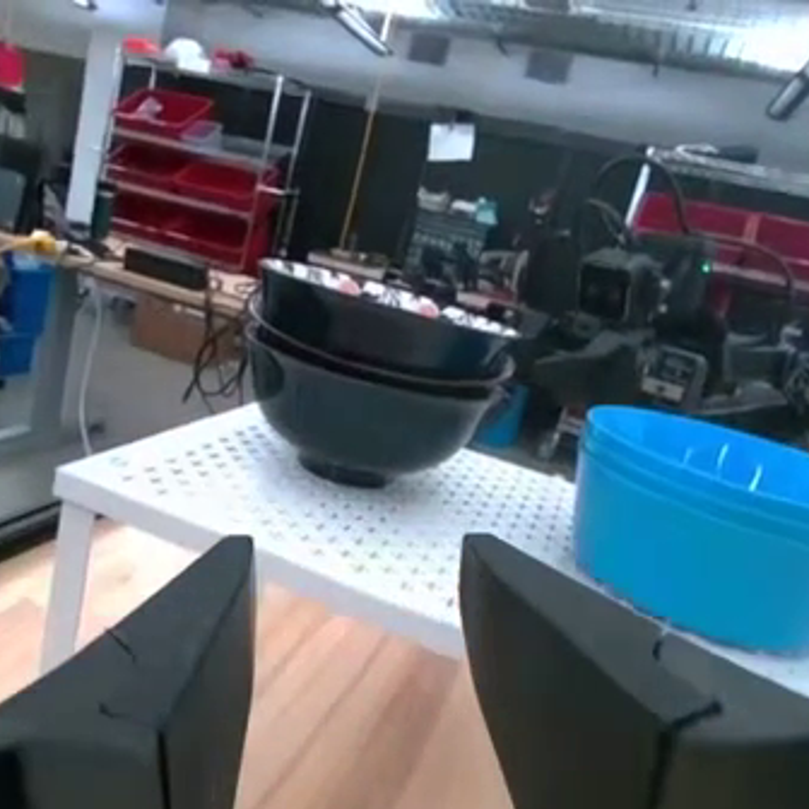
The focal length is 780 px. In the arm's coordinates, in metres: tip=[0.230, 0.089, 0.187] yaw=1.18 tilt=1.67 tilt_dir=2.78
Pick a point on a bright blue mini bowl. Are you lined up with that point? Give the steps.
Bright blue mini bowl: pixel (636, 470)
Spot straight below the gripper: below the image
Error right in the image ≈ 0.113 m
Error up in the image ≈ 0.160 m
Image right, in the arm's axes = (cos(yaw), sin(yaw)) = (cos(1.18), sin(1.18)) = (0.381, 0.925)
Image up, in the arm's axes = (-sin(yaw), cos(yaw)) = (-0.925, 0.381)
Move = error right · image right + error up · image up = 0.113 · (0.381, 0.925) + 0.160 · (-0.925, 0.381) = (-0.105, 0.165) m
Target = tip + move = (0.230, 0.089) + (-0.105, 0.165) = (0.125, 0.254) m
Distance to move = √((-0.105)² + 0.165²) = 0.196 m
Lined up (within 0.02 m)? 0.196 ≥ 0.02, so no
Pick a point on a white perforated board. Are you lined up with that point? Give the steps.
White perforated board: pixel (208, 482)
Spot straight below the gripper: below the image
Error right in the image ≈ -0.032 m
Error up in the image ≈ 0.194 m
Image right, in the arm's axes = (cos(yaw), sin(yaw)) = (cos(1.18), sin(1.18)) = (0.381, 0.925)
Image up, in the arm's axes = (-sin(yaw), cos(yaw)) = (-0.925, 0.381)
Move = error right · image right + error up · image up = -0.032 · (0.381, 0.925) + 0.194 · (-0.925, 0.381) = (-0.192, 0.044) m
Target = tip + move = (0.230, 0.089) + (-0.192, 0.044) = (0.038, 0.133) m
Distance to move = √((-0.192)² + 0.044²) = 0.197 m
Lined up (within 0.02 m)? 0.197 ≥ 0.02, so no
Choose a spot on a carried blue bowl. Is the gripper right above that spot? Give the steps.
Carried blue bowl: pixel (793, 473)
Spot straight below the gripper: below the image
Error right in the image ≈ 0.208 m
Error up in the image ≈ 0.217 m
Image right, in the arm's axes = (cos(yaw), sin(yaw)) = (cos(1.18), sin(1.18)) = (0.381, 0.925)
Image up, in the arm's axes = (-sin(yaw), cos(yaw)) = (-0.925, 0.381)
Move = error right · image right + error up · image up = 0.208 · (0.381, 0.925) + 0.217 · (-0.925, 0.381) = (-0.121, 0.275) m
Target = tip + move = (0.230, 0.089) + (-0.121, 0.275) = (0.109, 0.364) m
Distance to move = √((-0.121)² + 0.275²) = 0.300 m
Lined up (within 0.02 m)? 0.300 ≥ 0.02, so no
